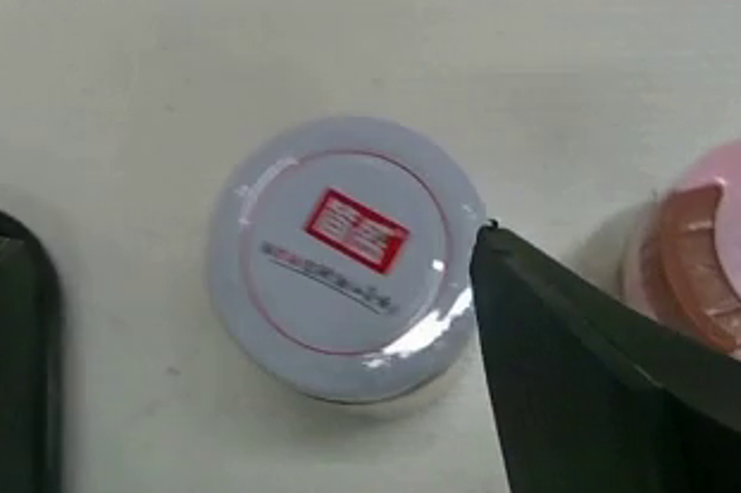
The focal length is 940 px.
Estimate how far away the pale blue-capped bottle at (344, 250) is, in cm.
20.3
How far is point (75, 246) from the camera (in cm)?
30.9
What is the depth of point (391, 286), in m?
0.195
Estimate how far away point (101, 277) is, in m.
0.304
